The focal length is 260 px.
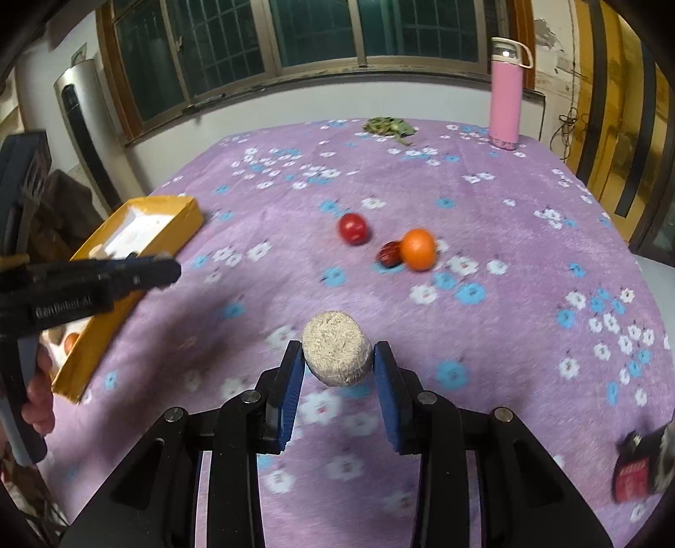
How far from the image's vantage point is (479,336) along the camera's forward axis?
0.166 meters

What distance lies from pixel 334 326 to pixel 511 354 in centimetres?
13.7

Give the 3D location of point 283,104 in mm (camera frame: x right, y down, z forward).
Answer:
(-268, -914, 1098)

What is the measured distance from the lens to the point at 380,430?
0.137m

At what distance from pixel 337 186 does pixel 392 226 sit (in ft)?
0.365

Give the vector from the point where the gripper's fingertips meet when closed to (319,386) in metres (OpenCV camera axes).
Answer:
(-0.012, 0.033, 0.032)

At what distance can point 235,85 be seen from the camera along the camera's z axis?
112.5 cm

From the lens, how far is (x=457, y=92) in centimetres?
86.1

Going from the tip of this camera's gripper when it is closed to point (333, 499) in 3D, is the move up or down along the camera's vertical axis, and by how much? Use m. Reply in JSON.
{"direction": "down", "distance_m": 0.089}

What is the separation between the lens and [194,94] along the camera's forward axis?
1.176 meters

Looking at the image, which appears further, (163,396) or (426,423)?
(163,396)

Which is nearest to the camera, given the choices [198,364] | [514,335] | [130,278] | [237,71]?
[130,278]

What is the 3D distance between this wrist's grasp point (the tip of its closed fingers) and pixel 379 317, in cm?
6.9

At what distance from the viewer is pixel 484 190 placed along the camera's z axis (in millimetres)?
291

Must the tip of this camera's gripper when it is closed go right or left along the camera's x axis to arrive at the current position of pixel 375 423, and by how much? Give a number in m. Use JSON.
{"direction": "right", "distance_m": 0.023}

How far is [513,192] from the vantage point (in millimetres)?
284

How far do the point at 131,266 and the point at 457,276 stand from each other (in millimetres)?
246

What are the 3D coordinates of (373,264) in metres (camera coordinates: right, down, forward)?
(0.034, -0.015, 0.227)

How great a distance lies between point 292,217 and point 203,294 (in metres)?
0.133

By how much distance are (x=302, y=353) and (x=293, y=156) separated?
1.386ft

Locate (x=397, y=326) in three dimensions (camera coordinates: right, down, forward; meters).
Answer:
(0.045, 0.033, 0.183)

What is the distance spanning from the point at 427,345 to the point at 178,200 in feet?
1.216

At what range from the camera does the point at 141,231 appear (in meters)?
0.346

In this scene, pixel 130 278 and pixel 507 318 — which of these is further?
pixel 507 318

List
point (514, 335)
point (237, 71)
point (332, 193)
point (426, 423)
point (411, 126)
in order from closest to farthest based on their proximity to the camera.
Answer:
point (426, 423) → point (514, 335) → point (332, 193) → point (411, 126) → point (237, 71)

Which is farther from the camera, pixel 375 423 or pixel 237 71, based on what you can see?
pixel 237 71

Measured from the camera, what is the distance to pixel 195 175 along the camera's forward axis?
46.4 cm
